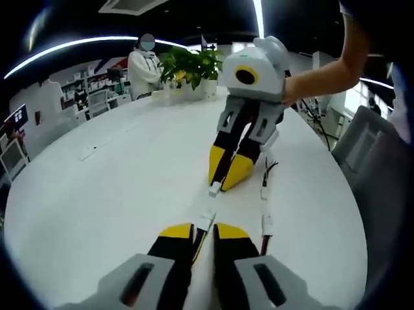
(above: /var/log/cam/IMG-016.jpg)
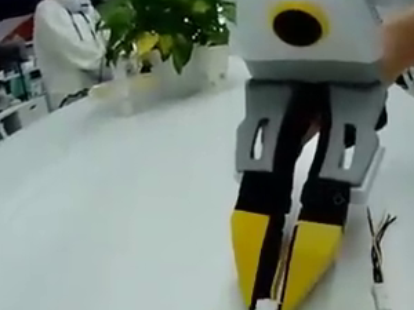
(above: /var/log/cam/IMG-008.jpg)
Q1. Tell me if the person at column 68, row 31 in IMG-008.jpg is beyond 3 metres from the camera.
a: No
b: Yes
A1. a

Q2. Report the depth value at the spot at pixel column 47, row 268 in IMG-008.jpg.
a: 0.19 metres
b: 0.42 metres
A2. a

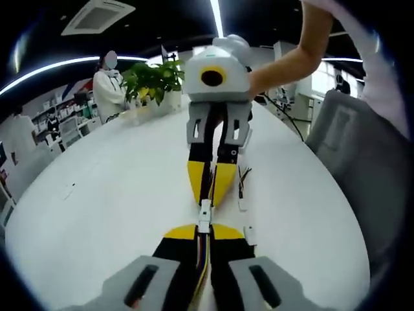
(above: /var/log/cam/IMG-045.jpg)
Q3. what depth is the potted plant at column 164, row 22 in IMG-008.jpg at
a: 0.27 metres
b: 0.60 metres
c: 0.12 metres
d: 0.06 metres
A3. b

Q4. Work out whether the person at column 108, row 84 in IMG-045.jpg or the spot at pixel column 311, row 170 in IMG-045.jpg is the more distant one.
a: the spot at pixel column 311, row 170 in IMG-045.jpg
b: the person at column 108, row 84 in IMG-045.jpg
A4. b

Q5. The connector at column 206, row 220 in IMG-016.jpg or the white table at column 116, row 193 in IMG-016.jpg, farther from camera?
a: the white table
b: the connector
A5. a

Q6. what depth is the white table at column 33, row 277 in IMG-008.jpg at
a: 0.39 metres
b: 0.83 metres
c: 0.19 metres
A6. c

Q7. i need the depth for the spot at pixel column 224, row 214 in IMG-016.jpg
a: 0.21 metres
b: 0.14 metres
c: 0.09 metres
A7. b

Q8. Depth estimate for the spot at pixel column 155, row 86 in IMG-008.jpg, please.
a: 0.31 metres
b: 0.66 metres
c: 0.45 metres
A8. b

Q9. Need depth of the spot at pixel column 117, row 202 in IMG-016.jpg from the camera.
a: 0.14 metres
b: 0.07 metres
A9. a

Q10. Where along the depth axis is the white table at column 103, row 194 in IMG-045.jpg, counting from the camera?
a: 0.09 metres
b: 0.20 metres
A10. b

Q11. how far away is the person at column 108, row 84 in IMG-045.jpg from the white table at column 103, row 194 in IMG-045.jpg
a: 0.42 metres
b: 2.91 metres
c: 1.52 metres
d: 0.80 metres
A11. c

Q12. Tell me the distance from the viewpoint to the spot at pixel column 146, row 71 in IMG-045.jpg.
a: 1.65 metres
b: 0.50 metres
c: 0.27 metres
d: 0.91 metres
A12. b

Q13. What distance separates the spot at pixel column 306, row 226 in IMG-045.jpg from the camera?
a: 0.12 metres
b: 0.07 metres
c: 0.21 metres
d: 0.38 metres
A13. a

